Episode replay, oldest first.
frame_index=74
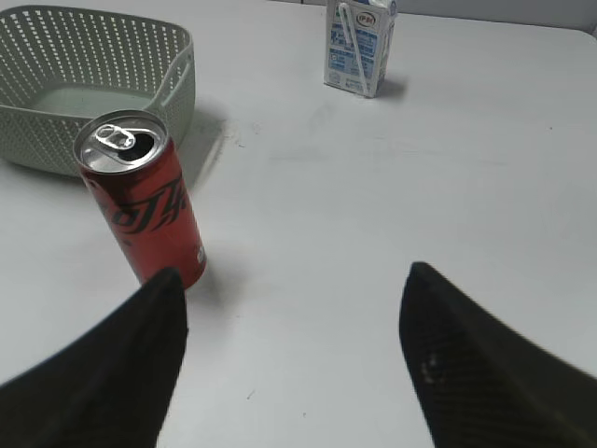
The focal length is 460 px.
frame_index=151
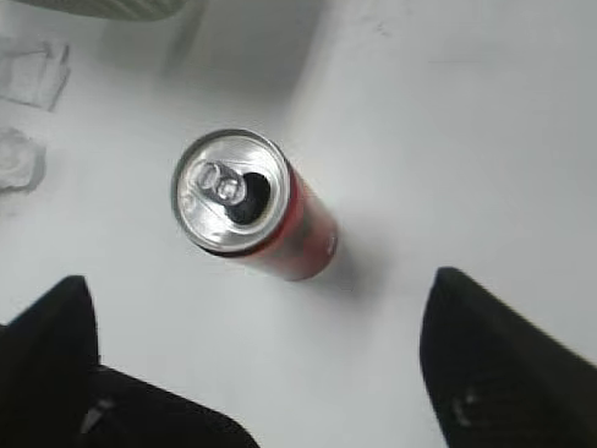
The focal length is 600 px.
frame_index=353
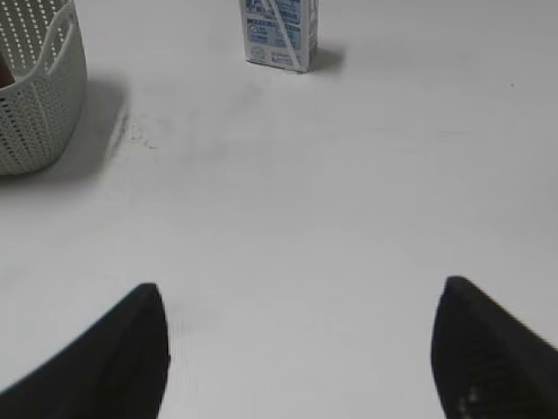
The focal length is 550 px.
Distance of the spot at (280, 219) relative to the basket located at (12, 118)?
About 7.9 inches.
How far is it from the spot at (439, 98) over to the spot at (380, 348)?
About 10.0 inches.
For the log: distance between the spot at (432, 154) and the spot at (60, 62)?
About 11.8 inches.
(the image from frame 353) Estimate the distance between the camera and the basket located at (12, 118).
About 15.7 inches.
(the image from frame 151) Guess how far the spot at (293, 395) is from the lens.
About 14.8 inches.
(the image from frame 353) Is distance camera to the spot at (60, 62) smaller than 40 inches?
Yep.
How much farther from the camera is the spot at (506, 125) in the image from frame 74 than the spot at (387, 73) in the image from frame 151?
3.5 inches.
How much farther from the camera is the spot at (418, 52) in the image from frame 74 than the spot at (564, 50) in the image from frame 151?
7.4 inches.
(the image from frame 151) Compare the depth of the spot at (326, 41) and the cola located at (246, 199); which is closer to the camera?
The cola located at (246, 199).
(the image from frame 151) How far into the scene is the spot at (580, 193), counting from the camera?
About 14.6 inches.
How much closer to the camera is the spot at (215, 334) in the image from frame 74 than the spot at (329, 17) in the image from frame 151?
2.9 inches.
